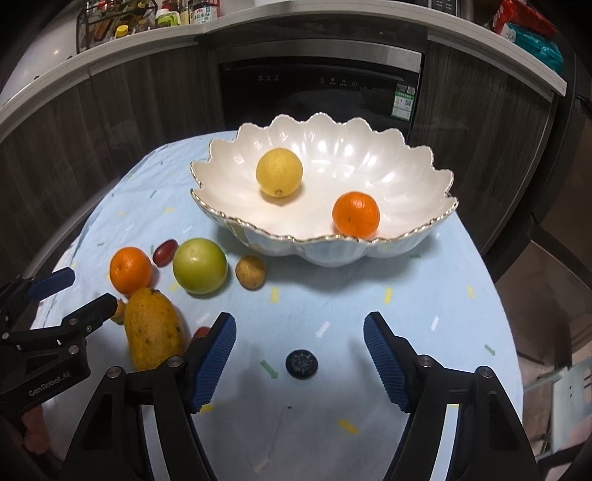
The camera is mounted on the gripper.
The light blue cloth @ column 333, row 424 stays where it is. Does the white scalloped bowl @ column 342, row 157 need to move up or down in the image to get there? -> down
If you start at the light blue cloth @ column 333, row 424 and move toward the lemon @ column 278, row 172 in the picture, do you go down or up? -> up
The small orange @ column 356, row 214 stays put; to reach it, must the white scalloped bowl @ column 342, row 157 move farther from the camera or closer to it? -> closer
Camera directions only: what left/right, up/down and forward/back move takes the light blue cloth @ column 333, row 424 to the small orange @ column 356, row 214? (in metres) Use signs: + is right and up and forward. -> [0.027, 0.145, 0.074]
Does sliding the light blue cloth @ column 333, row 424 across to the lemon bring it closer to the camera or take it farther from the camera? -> farther
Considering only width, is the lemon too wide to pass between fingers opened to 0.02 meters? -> Yes
